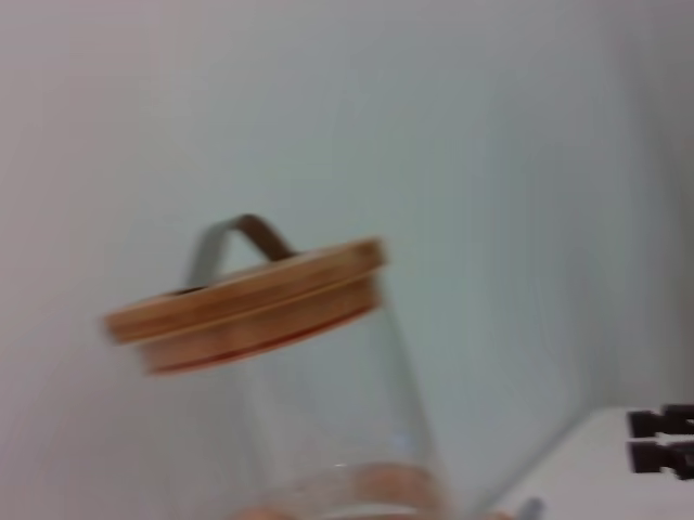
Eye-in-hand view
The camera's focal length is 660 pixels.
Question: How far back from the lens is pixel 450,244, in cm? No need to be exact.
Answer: ~65 centimeters.

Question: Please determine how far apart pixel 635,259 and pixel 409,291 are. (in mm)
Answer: ~422 millimeters.

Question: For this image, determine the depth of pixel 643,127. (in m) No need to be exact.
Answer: ~0.89 meters.

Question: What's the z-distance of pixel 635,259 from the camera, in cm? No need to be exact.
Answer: ~87 centimeters.

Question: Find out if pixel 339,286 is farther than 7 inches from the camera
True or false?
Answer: True.

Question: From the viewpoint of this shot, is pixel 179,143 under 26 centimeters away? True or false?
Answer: False.

